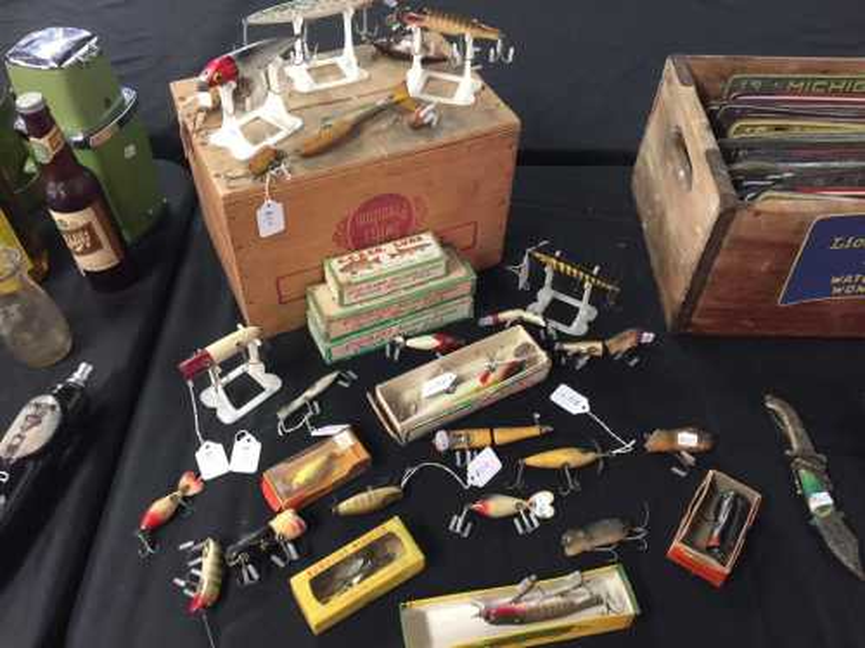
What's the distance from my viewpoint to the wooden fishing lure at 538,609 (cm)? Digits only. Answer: 97.5
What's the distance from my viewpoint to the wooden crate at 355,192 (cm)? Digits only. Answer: 111.2
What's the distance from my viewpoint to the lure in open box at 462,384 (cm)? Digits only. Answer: 113.6
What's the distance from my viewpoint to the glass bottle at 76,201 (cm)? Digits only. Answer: 109.9
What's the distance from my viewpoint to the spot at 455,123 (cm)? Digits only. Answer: 113.7
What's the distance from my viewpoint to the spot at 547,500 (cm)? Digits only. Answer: 105.7
